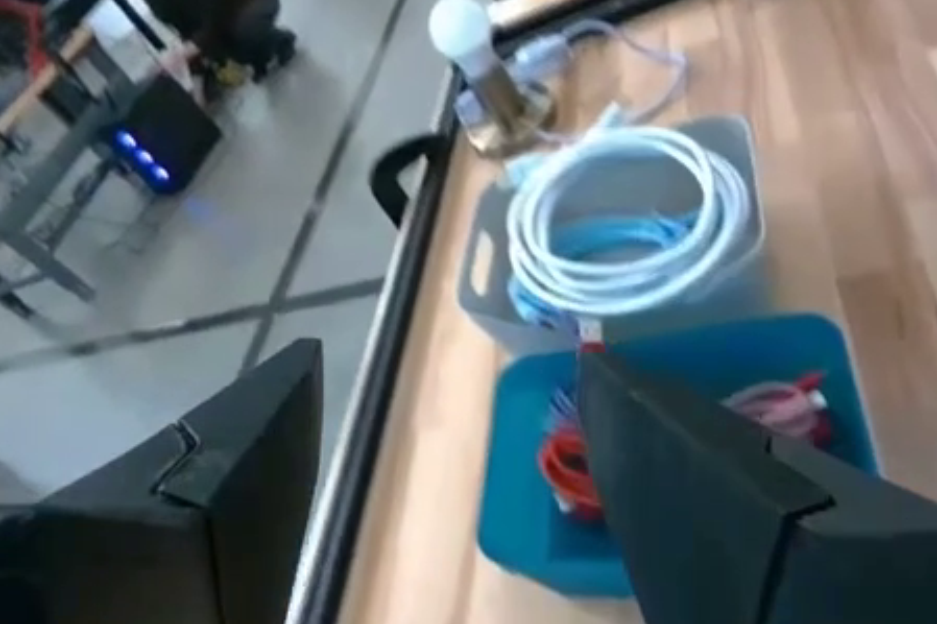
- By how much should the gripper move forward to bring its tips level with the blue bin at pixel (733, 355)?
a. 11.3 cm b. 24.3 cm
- b
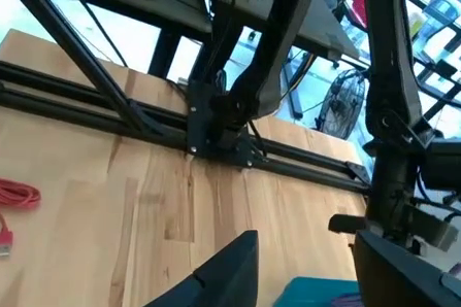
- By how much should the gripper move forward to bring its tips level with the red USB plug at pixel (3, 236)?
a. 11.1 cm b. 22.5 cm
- b
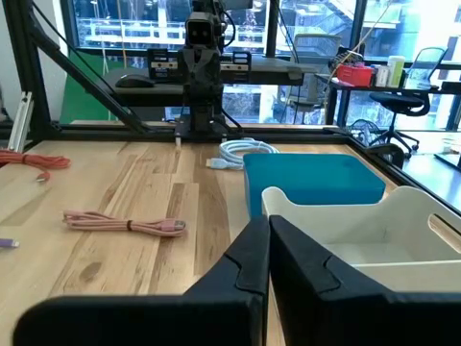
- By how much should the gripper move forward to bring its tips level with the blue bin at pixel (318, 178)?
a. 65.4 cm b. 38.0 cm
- b
